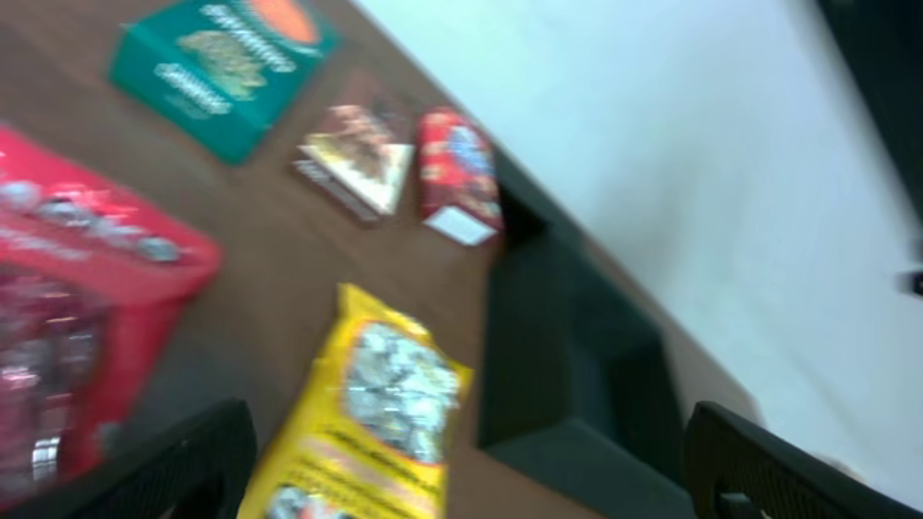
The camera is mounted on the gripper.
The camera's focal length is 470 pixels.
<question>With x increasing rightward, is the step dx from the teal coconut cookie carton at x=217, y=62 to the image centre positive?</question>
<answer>yes</answer>
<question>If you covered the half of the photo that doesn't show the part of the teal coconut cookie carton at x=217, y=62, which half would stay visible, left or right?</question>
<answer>left</answer>
